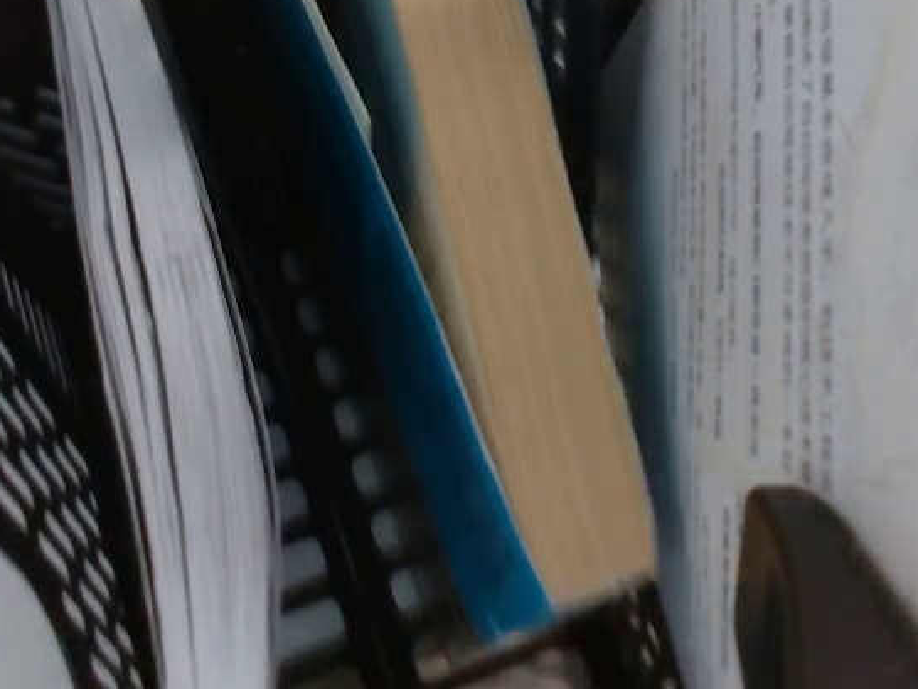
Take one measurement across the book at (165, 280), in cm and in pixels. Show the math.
Actual span ≈ 2.2 cm
Edge pixels: (89, 294), (225, 270)
Apparent span = √((225 − 89)² + (294 − 270)²) = 138 px
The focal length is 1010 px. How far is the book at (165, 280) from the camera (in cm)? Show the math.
Distance = focal length × actual span ÷ apparent span = 1010 × 2.2 ÷ 138 = 16.1 cm
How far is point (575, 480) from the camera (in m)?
0.17
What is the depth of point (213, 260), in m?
0.17
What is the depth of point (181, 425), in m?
0.16
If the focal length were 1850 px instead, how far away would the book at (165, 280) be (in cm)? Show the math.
Distance = focal length × actual span ÷ apparent span = 1850 × 2.2 ÷ 138 = 29.5 cm
